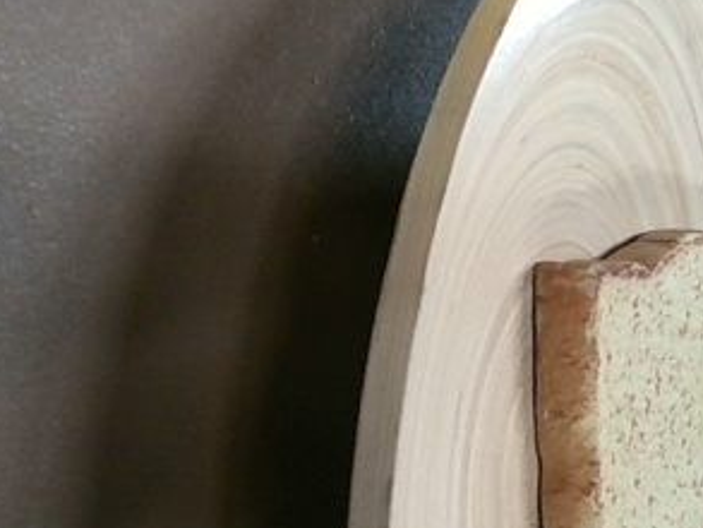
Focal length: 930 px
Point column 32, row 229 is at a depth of 13.8 centimeters.
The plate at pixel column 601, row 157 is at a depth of 27.5 centimeters.
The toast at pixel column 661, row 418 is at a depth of 28.2 centimeters.
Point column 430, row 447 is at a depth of 19.2 centimeters.
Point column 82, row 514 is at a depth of 14.3 centimeters.
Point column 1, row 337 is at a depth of 13.2 centimeters.
